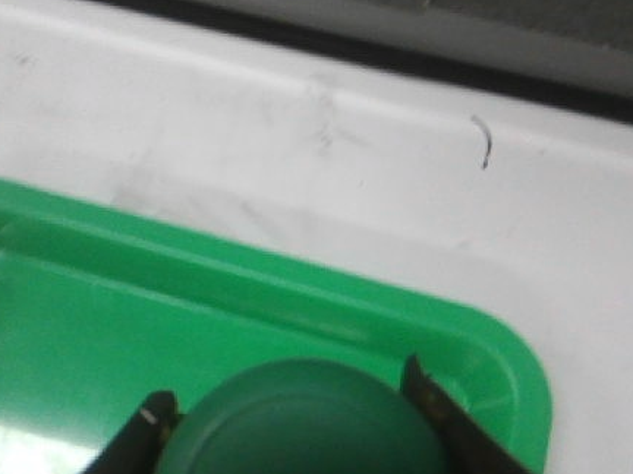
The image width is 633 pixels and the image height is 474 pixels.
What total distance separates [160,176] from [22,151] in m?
0.06

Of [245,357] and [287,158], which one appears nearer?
[245,357]

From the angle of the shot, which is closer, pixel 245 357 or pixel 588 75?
pixel 245 357

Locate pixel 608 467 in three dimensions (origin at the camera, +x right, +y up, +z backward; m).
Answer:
(0.111, -0.088, -0.282)

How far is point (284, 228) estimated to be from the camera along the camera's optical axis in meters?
0.31

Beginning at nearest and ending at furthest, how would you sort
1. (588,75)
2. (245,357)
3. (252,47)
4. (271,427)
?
(271,427) < (245,357) < (588,75) < (252,47)

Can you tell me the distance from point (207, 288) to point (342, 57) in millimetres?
136

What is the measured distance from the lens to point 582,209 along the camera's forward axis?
1.053 ft

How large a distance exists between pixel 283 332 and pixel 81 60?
165mm

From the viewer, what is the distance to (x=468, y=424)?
9.7cm

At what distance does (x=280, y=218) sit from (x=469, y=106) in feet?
0.34

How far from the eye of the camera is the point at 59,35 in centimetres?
34.7

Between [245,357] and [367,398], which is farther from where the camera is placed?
[245,357]

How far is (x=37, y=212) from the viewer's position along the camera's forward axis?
10.98 inches

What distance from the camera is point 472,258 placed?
31.0cm

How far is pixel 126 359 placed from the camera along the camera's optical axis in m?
0.29

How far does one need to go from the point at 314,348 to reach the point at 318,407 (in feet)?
0.68

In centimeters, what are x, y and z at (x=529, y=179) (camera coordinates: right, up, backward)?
(9.4, 2.6, -32.6)

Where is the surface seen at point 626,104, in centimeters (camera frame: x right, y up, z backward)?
(14.2, 6.1, -34.3)

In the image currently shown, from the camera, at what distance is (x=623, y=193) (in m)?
0.33

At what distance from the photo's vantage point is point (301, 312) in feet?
0.92

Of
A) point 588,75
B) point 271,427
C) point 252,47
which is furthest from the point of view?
point 252,47
